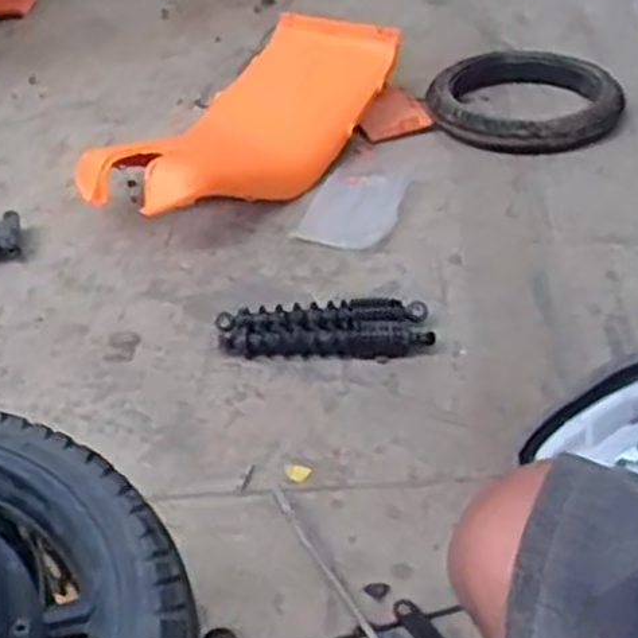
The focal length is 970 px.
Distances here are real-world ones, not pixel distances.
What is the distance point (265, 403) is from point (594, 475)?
76.4cm

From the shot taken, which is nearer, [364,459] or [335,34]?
[364,459]

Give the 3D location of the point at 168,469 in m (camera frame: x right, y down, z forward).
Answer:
(-0.181, 0.180, 1.167)

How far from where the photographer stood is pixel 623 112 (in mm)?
1797

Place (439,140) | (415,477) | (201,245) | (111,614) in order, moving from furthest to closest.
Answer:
(439,140)
(201,245)
(415,477)
(111,614)

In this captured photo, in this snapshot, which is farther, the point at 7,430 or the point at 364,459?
the point at 364,459

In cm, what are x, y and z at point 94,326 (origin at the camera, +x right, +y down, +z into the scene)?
(-32.2, 1.0, 138.4)

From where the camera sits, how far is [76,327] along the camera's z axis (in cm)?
138.1

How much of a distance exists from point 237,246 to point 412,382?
0.422m

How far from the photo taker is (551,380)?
1.217 meters

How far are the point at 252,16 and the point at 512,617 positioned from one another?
2108mm

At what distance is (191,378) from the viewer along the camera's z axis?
130.5 centimetres

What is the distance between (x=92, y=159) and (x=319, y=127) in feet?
1.401

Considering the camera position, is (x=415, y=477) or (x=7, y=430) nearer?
(x=7, y=430)

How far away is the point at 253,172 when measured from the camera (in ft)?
5.364

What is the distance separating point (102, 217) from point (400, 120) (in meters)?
0.598

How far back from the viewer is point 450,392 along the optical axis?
124.4cm

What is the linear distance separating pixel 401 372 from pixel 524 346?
6.69 inches

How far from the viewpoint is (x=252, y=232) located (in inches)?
61.44

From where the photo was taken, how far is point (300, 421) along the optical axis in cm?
121.3

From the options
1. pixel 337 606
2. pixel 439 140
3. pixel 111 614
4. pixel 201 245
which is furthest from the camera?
pixel 439 140

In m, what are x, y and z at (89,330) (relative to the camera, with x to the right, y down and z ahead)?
(-0.328, 0.016, 1.377)

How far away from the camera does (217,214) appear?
1557 millimetres
